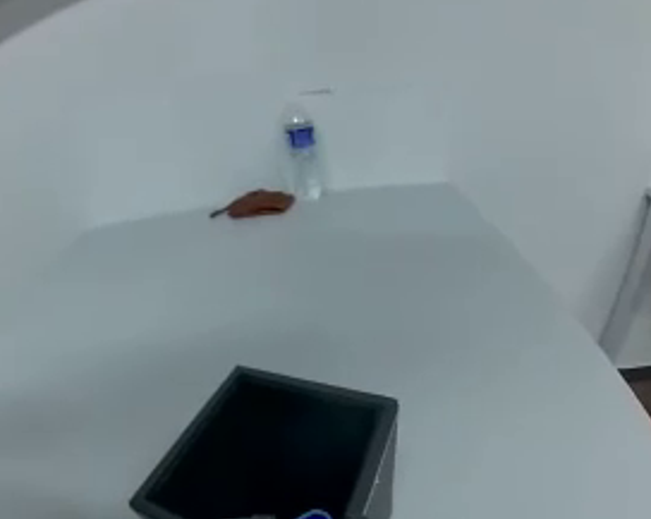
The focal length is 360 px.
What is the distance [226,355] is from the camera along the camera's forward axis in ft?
1.199

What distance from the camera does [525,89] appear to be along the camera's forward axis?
0.762 metres

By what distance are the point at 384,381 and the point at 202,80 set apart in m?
0.761

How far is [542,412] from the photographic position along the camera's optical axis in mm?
265

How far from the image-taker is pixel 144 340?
40.5cm

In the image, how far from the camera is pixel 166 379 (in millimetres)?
339

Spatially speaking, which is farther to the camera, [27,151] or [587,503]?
[27,151]

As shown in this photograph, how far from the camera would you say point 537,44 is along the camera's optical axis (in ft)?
2.351

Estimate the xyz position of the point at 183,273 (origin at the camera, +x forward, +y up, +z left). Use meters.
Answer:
(0.561, -0.018, 0.230)

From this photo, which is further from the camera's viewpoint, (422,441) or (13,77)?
(13,77)

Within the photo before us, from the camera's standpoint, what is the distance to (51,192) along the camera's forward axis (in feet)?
2.857

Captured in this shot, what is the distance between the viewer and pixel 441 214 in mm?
683

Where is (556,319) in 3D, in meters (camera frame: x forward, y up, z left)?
(0.375, -0.058, -0.264)

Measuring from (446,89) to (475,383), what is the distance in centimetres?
69.0

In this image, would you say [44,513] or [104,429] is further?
[104,429]

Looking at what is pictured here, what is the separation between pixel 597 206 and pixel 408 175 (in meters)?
0.524

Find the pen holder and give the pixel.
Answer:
(240, 443)

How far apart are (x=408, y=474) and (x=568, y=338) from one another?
244 millimetres
